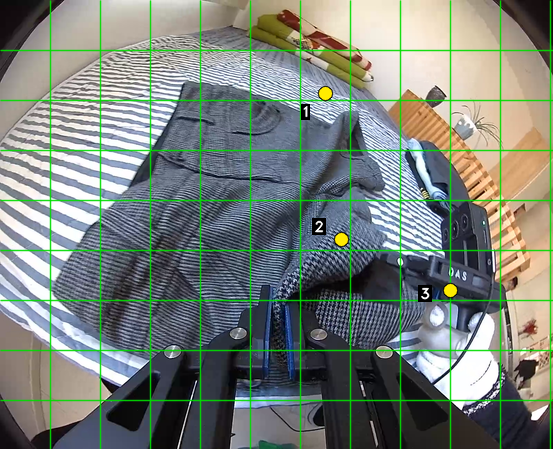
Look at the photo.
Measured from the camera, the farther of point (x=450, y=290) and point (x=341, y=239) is point (x=450, y=290).
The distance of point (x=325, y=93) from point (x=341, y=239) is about 83 cm.
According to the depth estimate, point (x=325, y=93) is 70 cm from the camera.
